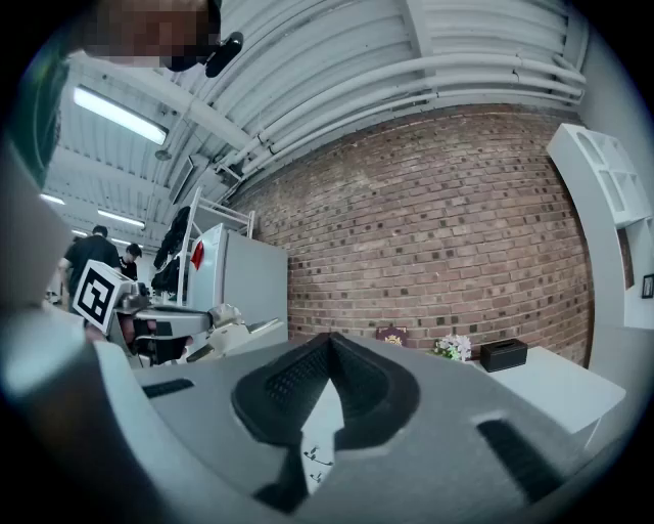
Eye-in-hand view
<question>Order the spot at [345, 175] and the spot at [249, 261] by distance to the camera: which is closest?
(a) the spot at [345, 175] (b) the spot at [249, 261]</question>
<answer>b</answer>
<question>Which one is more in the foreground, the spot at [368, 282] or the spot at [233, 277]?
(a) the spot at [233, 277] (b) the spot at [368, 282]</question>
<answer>a</answer>
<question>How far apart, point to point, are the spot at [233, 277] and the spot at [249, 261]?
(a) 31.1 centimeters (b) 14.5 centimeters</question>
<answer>b</answer>
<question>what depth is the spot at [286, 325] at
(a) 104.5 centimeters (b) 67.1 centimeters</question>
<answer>a</answer>
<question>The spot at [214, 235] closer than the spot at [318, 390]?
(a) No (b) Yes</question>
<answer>a</answer>
